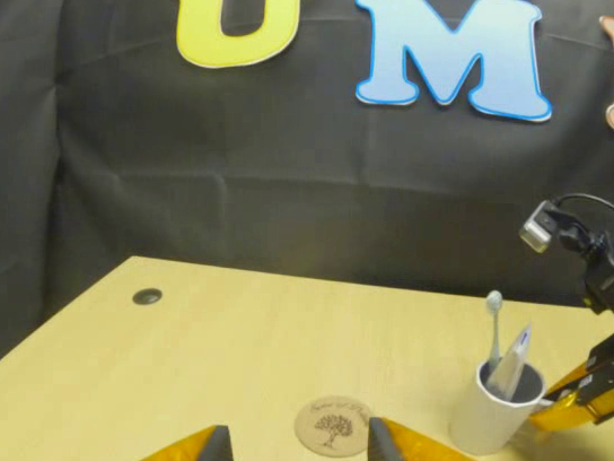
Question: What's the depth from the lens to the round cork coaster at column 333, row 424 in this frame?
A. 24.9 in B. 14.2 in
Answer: B. 14.2 in

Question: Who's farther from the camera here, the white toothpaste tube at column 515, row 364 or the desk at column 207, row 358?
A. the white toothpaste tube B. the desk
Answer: B. the desk

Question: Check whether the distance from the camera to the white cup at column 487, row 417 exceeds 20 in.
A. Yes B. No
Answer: B. No

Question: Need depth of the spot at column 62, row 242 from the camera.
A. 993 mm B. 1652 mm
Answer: A. 993 mm

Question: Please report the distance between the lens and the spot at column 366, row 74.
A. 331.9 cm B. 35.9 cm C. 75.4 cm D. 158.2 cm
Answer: C. 75.4 cm

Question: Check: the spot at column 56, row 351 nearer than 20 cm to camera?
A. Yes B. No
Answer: B. No

